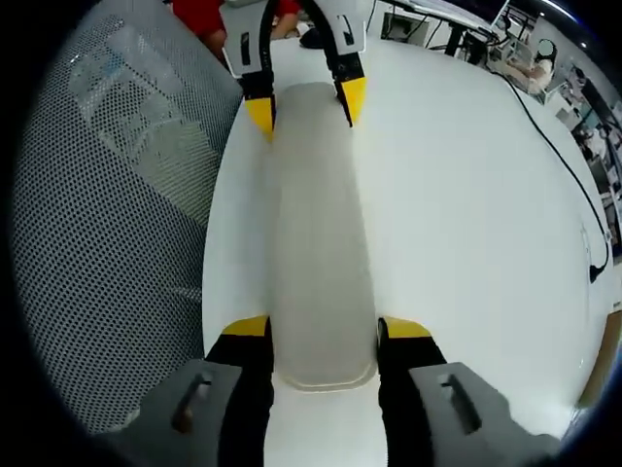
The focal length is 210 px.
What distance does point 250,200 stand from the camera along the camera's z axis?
15.3 centimetres

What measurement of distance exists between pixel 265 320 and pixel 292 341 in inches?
0.72

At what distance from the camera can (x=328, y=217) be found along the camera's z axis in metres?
0.116

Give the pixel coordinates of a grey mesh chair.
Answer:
(117, 195)

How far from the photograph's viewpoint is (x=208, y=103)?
170mm

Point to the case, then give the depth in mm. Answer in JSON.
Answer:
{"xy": [322, 233], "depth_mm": 113}

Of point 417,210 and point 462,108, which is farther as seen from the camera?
point 462,108

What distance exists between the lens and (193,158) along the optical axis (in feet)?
0.529

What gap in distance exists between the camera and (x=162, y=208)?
5.09 inches

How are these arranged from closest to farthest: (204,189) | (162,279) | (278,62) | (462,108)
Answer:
(162,279), (204,189), (462,108), (278,62)

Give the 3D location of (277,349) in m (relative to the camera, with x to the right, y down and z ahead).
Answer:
(-0.023, 0.063, 0.091)

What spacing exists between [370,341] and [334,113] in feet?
0.516

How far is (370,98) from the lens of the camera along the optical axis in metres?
0.195

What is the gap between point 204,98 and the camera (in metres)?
0.164

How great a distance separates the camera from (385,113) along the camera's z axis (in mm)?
185

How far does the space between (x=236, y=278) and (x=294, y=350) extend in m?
0.067

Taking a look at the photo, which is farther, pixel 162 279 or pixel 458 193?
pixel 458 193

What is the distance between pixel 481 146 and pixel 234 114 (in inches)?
11.79

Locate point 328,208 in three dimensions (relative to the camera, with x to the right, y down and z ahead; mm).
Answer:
(4, -11, 118)

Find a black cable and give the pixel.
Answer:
(565, 165)
